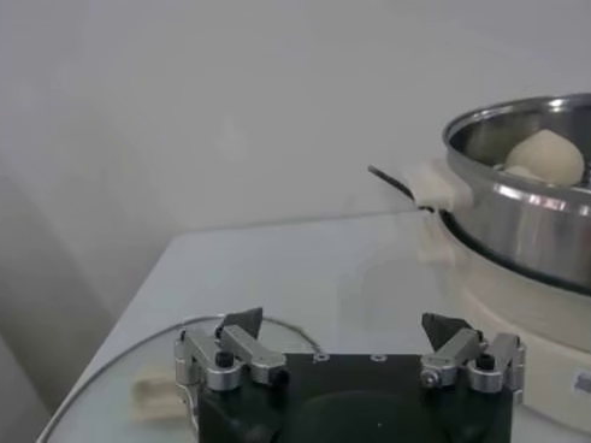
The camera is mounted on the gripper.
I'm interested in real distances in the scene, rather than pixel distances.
distance the point at (54, 285) and the point at (368, 71) -> 720 millimetres
Depth of the point at (83, 260) from the viewer? -> 783 millimetres
Does the camera see the point at (54, 285) from a shorter distance than the point at (368, 71)? -> no
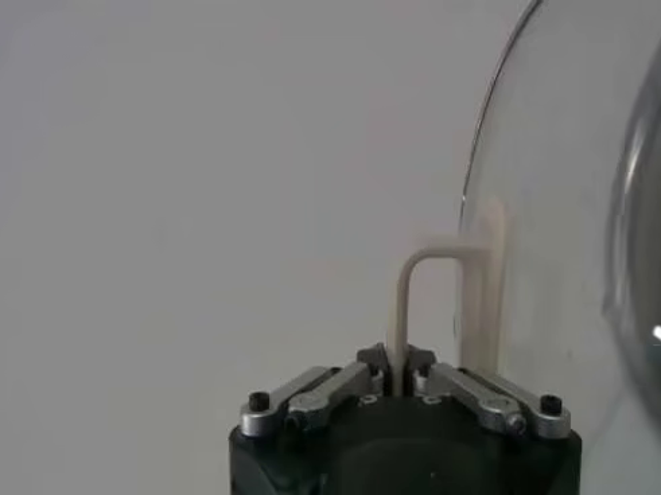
distance the point at (39, 361) and the point at (32, 335) -> 29 millimetres
Depth of the point at (39, 361) from the viewer? -> 506 millimetres
